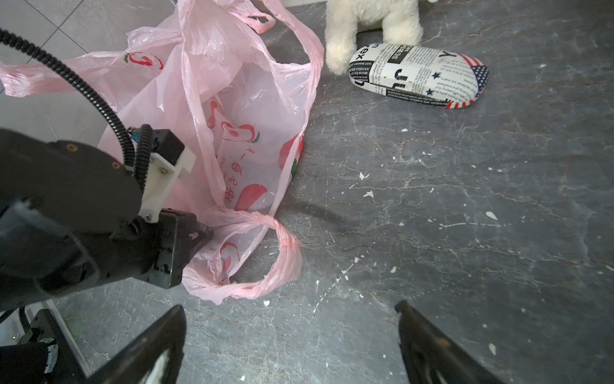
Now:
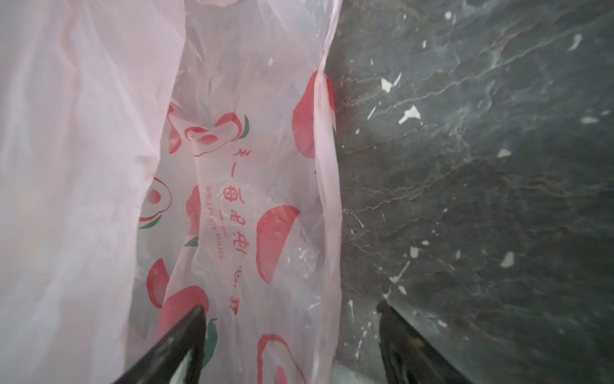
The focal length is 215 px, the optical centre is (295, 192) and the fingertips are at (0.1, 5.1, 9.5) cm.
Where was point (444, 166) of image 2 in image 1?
[378, 222]
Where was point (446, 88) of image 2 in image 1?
[386, 188]
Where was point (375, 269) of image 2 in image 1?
[335, 265]
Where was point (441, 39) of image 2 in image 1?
[389, 166]
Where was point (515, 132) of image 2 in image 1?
[406, 216]
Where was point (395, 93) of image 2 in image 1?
[364, 181]
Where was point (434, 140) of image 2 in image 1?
[376, 209]
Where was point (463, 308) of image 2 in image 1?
[371, 289]
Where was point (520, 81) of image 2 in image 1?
[413, 197]
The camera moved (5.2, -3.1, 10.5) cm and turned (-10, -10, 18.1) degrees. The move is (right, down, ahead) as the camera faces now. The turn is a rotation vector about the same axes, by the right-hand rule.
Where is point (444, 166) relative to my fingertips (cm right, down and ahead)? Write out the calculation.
In image 1: (378, 222)
Lens distortion: small
Corrected for the turn = (378, 222) rotated by (10, 10, -18.1) degrees = (424, 150)
Shift in x = 424 − 444 = -20 px
Pixels from centre = 424 − 295 = 129 px
Depth = (focal length × move right − pixels from centre × move ahead) ÷ shift = (215 × 5.2 − 129 × 10.5) ÷ (-20) = (1118 − 1354.5) ÷ (-20) = -236.5 ÷ (-20) = 11.8 cm
Right of the camera = (x − centre x) × depth ÷ focal length = (444 − 295) × 11.8 ÷ 215 = 8.2 cm
Down from the camera = (y − centre y) × depth ÷ focal length = (166 − 192) × 11.8 ÷ 215 = -1.4 cm
From the fingertips = (right, down, depth) − fingertips = (8.2, -1.4, 11.8) − (0.1, 5.1, 9.5) = (8.1, -6.5, 2.3) cm
Would the fingertips close on that exact spot? no
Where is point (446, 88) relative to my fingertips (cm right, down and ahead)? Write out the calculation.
In image 1: (386, 188)
Lens distortion: small, but non-square pixels can throw off triangulation
Depth ≈ 11.6 cm
Right of the camera ≈ 8.1 cm
Down from the camera ≈ -5.2 cm
From the fingertips = (right, down, depth) − fingertips = (8.1, -5.2, 11.6) − (0.1, 5.1, 9.5) = (8.0, -10.3, 2.1) cm
Would the fingertips close on that exact spot? no
